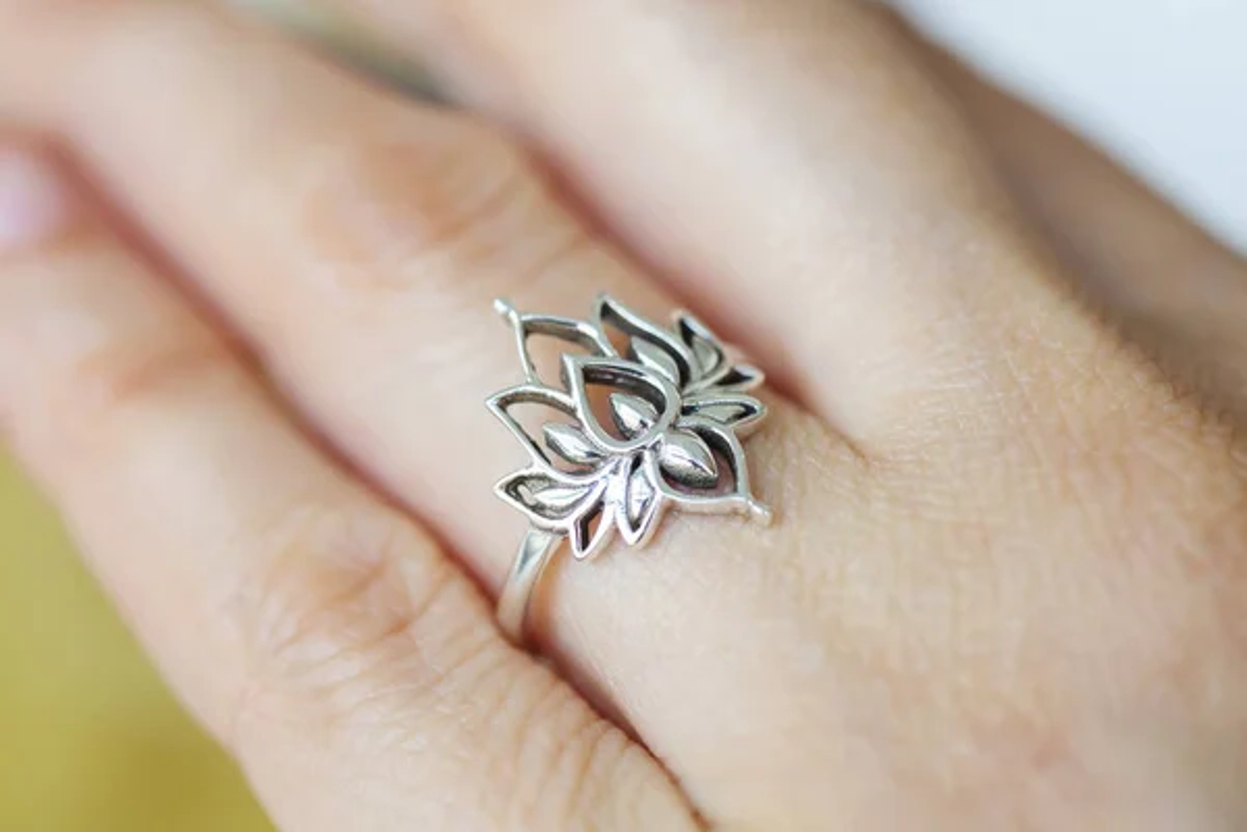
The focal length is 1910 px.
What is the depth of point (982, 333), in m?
0.11
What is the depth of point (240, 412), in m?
0.12
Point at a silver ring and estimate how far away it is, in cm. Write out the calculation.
Pixel: (622, 437)
Endpoints: (497, 612), (709, 333)
Apparent size = √((709 − 497)² + (612 − 333)²) = 350 px
Actual size ≈ 1.9 cm
Distance from the camera = focal length × actual size / apparent size = 1910 × 1.9 / 350 = 10.4 cm
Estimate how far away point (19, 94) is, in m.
0.13
